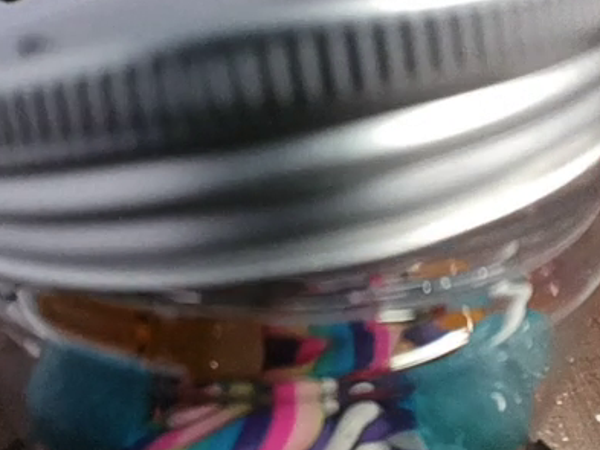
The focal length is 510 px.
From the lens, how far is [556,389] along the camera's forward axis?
0.139 m

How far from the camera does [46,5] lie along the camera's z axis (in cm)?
52.3

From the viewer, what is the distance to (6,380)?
0.133m

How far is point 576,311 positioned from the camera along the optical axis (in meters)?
0.168
